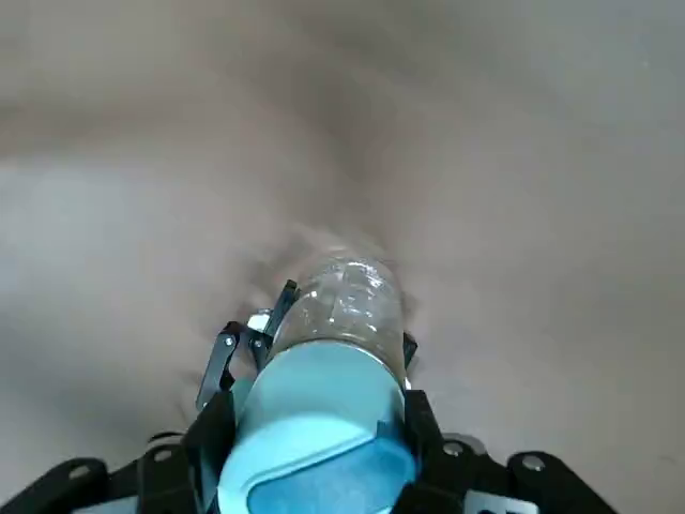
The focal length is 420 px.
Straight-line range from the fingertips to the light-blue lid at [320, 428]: 3.6 cm.
